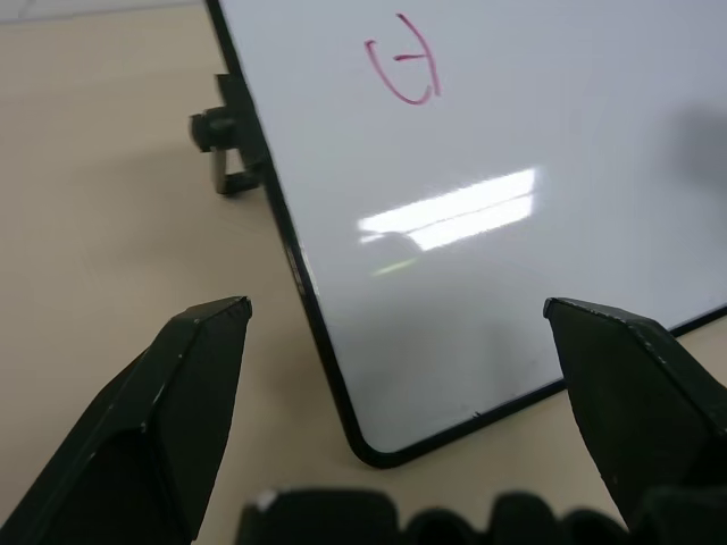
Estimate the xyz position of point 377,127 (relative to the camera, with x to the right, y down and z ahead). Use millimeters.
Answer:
(5, -51, 154)

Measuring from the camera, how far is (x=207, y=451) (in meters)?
0.075

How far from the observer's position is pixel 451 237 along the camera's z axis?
6.09 inches

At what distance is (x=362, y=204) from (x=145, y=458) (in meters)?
0.104

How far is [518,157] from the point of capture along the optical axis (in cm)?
16.7

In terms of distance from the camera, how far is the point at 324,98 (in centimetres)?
15.0

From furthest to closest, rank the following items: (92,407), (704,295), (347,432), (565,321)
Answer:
(704,295) → (347,432) → (565,321) → (92,407)

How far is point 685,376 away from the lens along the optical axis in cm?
6.5

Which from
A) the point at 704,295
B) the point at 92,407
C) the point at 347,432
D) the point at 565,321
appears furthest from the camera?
the point at 704,295

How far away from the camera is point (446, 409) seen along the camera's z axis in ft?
0.469

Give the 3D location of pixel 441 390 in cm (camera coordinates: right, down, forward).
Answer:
(2.5, 3.7, 14.4)

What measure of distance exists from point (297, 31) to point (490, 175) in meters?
0.084

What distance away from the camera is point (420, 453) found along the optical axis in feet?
0.455

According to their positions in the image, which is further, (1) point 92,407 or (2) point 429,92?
(2) point 429,92

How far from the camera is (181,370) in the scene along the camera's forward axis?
0.219ft

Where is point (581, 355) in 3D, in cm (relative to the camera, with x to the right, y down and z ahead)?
(4.4, 1.6, 9.0)

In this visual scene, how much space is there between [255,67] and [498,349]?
123 millimetres

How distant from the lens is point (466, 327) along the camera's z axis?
0.495 feet

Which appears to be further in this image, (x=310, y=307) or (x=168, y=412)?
(x=310, y=307)

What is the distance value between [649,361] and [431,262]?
8.7 centimetres

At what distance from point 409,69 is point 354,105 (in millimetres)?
26

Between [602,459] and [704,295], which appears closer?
[602,459]

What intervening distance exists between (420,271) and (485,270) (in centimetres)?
2.4
